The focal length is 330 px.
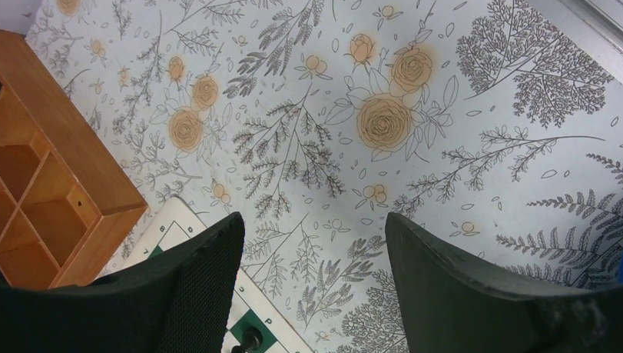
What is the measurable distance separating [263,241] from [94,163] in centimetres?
18.8

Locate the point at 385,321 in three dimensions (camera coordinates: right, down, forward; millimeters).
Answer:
(57, 112, 254)

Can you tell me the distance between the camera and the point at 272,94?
270 millimetres

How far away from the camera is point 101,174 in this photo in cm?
32.2

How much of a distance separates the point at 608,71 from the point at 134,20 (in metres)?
0.374

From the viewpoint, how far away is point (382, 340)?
0.840 feet

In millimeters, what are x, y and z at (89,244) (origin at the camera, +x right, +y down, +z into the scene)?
(-210, 65, 314)

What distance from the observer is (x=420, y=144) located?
0.754 ft

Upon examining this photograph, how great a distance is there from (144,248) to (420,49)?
12.53 inches

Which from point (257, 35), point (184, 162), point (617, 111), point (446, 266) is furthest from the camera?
point (184, 162)

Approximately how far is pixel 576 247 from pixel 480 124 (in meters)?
0.096

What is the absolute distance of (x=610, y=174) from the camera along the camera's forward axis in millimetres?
190

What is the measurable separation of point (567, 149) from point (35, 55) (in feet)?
1.676

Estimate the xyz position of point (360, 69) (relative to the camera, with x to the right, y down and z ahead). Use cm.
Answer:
(3.6, -7.7, 24.0)

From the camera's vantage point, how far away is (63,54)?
36.0cm

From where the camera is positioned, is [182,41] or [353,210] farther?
[182,41]

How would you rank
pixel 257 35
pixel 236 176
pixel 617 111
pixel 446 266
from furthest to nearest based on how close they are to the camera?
pixel 236 176
pixel 257 35
pixel 617 111
pixel 446 266

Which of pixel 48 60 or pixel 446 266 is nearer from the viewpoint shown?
pixel 446 266

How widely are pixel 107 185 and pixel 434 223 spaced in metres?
0.296

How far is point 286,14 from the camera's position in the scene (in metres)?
0.257

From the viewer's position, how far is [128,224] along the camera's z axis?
1.108ft

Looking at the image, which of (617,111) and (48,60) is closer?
(617,111)

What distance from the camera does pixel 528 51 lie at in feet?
0.655
